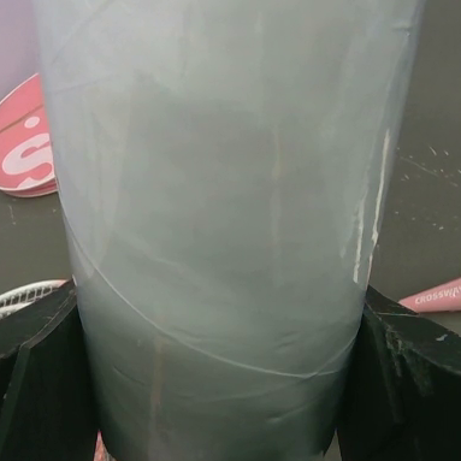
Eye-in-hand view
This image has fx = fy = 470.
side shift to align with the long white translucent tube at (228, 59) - right: 0.1 centimeters
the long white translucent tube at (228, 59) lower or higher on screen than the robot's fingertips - higher
